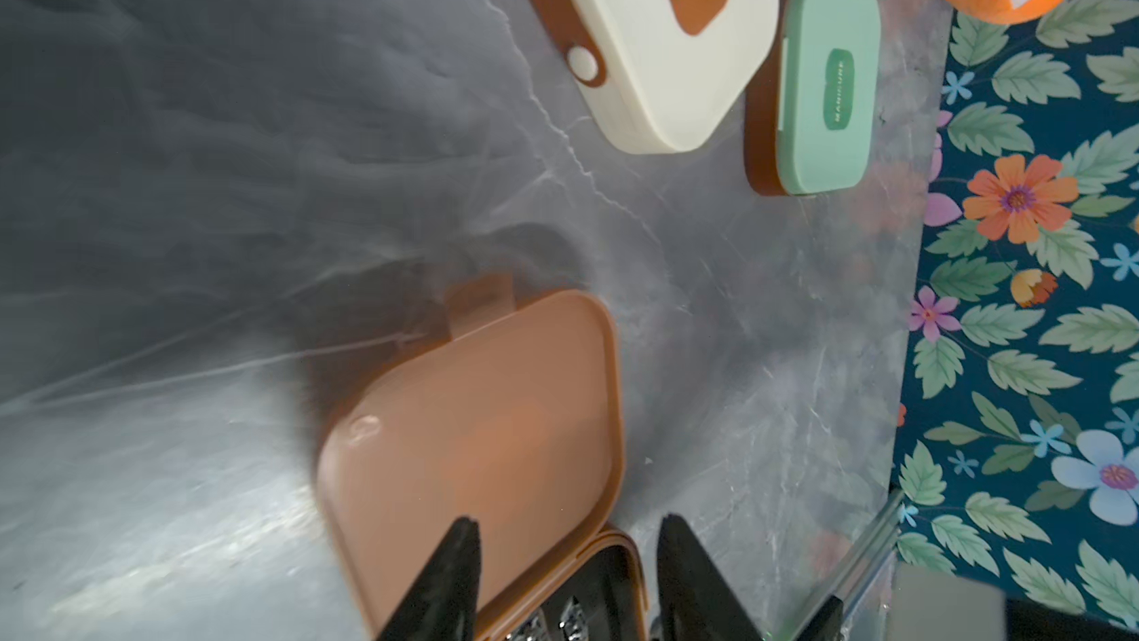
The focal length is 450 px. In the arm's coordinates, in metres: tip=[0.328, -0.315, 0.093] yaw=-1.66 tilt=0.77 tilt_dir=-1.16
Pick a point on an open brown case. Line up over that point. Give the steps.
Open brown case: pixel (483, 409)
Going straight down, the gripper lands at: (435, 423)
Error right in the image ≈ 0.018 m
Error up in the image ≈ 0.001 m
Image right, in the arm's axes = (cos(yaw), sin(yaw)) = (cos(-1.66), sin(-1.66)) = (-0.089, -0.996)
Image up, in the arm's axes = (-sin(yaw), cos(yaw)) = (0.996, -0.089)
Move = error right × image right + error up × image up = 0.018 × (-0.089, -0.996) + 0.001 × (0.996, -0.089) = (-0.001, -0.018) m
New position = tip + move = (0.328, -0.315) + (-0.001, -0.018) = (0.327, -0.333) m
Length of the move = √((-0.001)² + (-0.018)²) = 0.018 m
Lined up already (within 0.02 m)? 0.018 < 0.02, so yes
